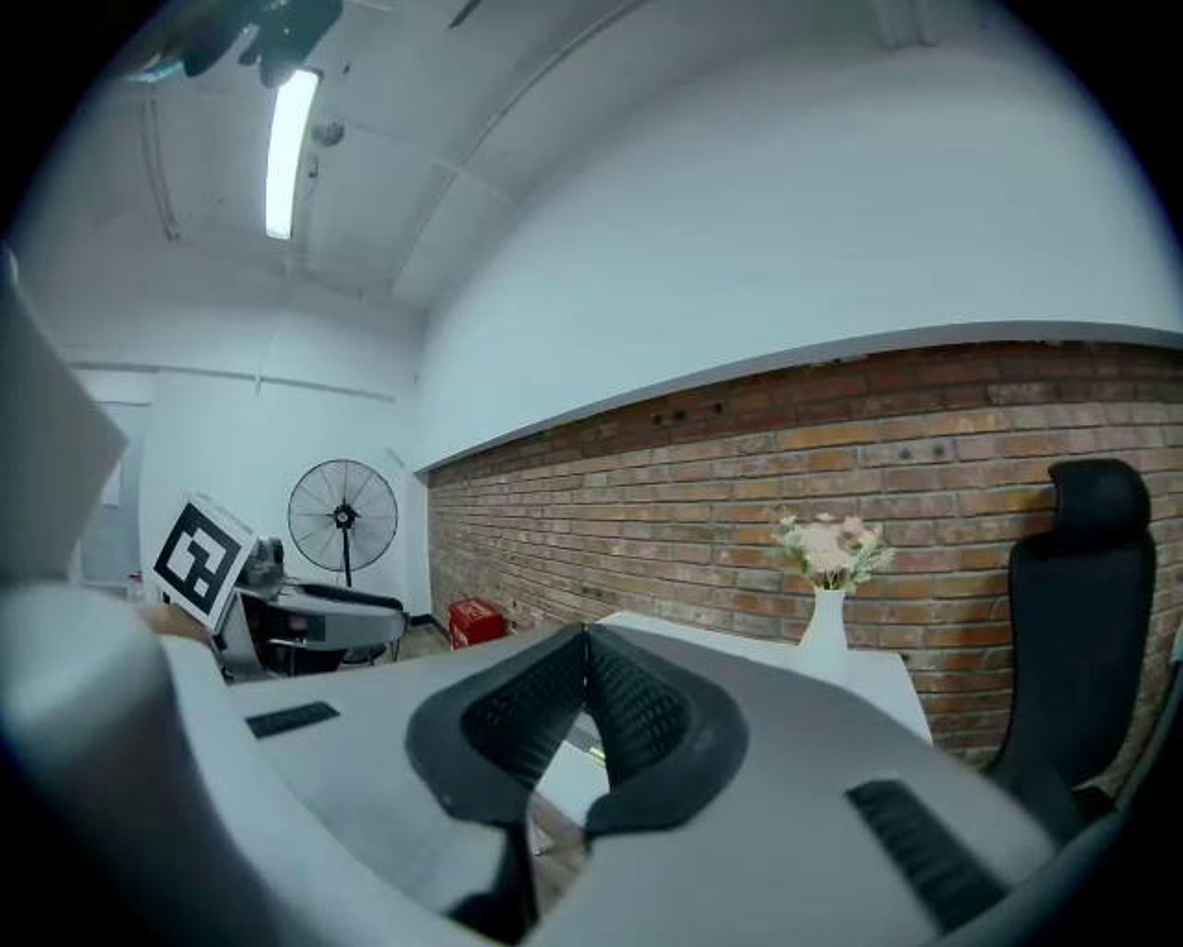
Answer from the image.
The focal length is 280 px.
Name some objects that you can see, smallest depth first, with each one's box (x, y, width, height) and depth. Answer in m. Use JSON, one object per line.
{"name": "white vase", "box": [793, 588, 55, 95], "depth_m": 0.356}
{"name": "pink flower bouquet", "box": [773, 512, 122, 78], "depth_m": 0.374}
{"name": "red box", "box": [449, 599, 57, 50], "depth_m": 1.213}

